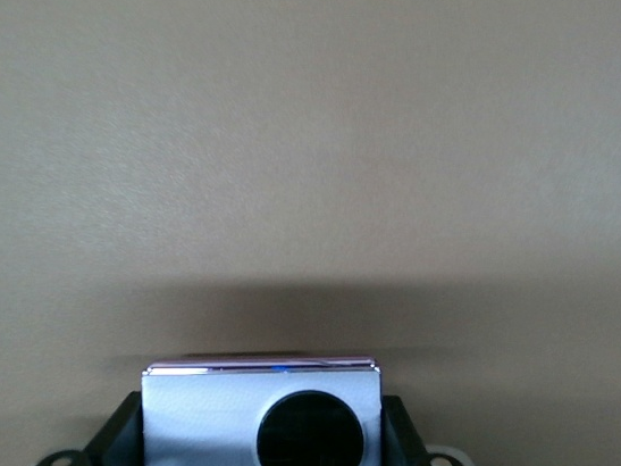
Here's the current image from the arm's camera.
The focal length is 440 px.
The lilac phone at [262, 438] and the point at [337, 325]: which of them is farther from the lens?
the point at [337, 325]

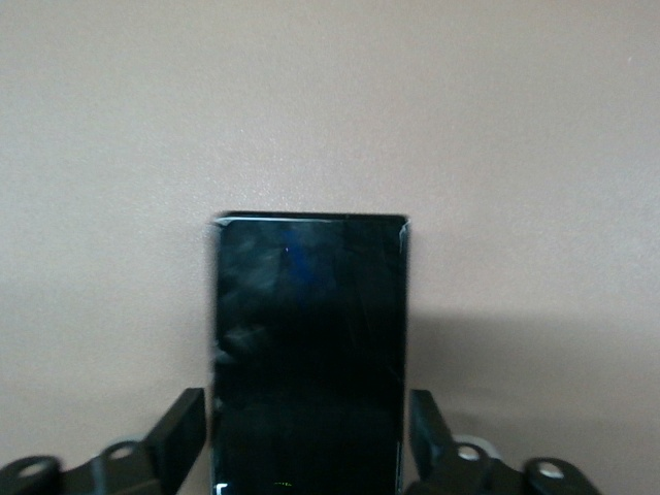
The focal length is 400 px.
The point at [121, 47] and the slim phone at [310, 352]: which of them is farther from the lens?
the point at [121, 47]

